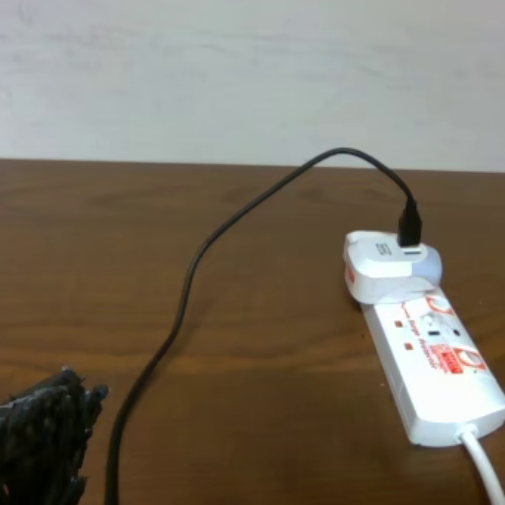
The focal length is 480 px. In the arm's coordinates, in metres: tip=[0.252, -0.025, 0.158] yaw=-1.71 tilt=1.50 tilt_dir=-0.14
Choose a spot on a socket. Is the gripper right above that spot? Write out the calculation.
Socket: at (433, 361)
Where the gripper would land: below the image
Gap right in the image ~ 0.085 m
Gap up in the image ~ 0.163 m
Image right, in the arm's axes = (cos(yaw), sin(yaw)) = (cos(-1.71), sin(-1.71)) = (-0.139, -0.990)
Image up, in the arm's axes = (-sin(yaw), cos(yaw)) = (0.990, -0.139)
Move = gap right * image right + gap up * image up = 0.085 * (-0.139, -0.990) + 0.163 * (0.990, -0.139) = (0.150, -0.107) m
Target = tip + move = (0.252, -0.025) + (0.150, -0.107) = (0.402, -0.132) m
Distance to move = sqrt(0.150**2 + (-0.107)**2) = 0.184 m
Lined up (within 0.02 m)? 0.184 >= 0.02, so no
